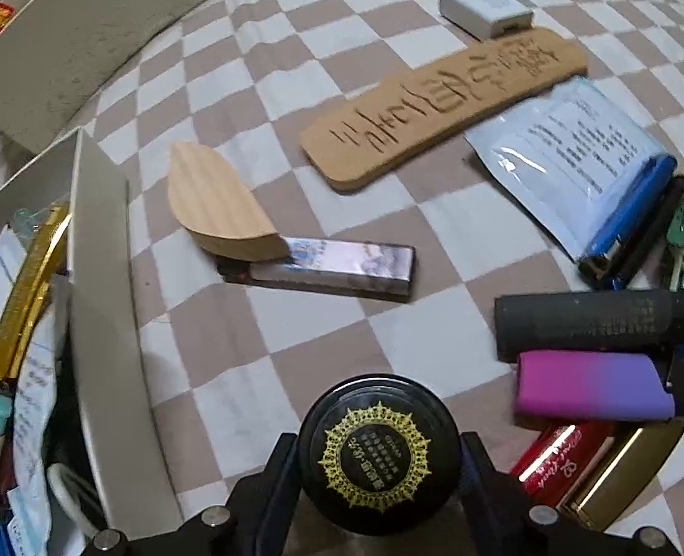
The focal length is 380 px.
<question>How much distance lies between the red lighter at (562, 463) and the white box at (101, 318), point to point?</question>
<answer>I'd say 0.179 metres.</answer>
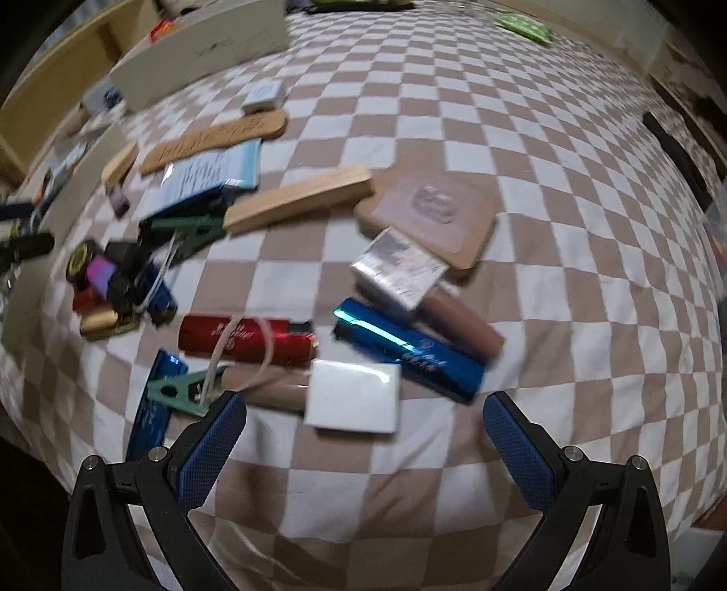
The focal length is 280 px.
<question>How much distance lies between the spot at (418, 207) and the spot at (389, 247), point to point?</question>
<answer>I'd say 0.035 metres.</answer>
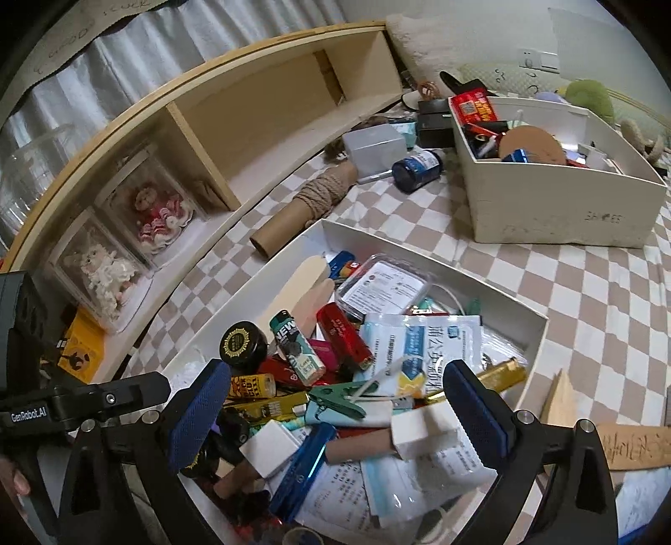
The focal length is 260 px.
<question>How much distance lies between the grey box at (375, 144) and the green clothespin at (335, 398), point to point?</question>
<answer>I'd say 0.367 metres.</answer>
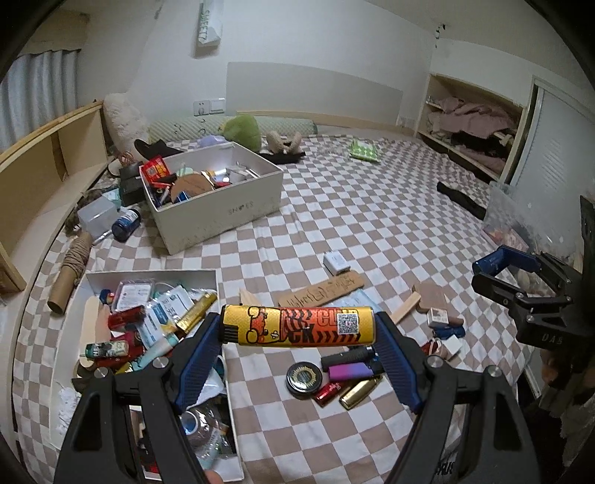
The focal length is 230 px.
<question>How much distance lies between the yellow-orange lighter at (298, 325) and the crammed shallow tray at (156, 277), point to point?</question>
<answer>I'd say 0.330 metres.</answer>
